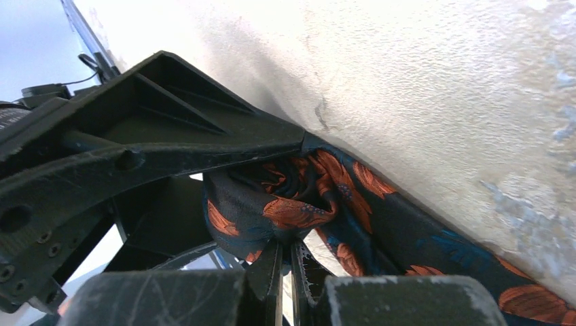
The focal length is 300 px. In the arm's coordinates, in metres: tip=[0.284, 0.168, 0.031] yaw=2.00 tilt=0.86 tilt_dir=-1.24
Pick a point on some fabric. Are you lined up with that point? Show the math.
Fabric: at (278, 198)
Going straight down, the gripper lands at: (312, 222)
Error right in the picture ~ -0.001 m
Error up in the picture ~ 0.030 m
Picture right, in the arm's axes = (cos(yaw), sin(yaw)) = (cos(2.00), sin(2.00)) = (-0.416, 0.909)
Picture up, in the arm's axes = (-sin(yaw), cos(yaw)) = (-0.909, -0.416)
Move = error right * picture right + error up * picture up = -0.001 * (-0.416, 0.909) + 0.030 * (-0.909, -0.416) = (-0.027, -0.013) m
Target = tip + move = (0.284, 0.168) + (-0.027, -0.013) = (0.257, 0.155) m
Distance to move = sqrt((-0.027)**2 + (-0.013)**2) = 0.030 m
Lined up (within 0.02 m)? 0.030 >= 0.02, so no
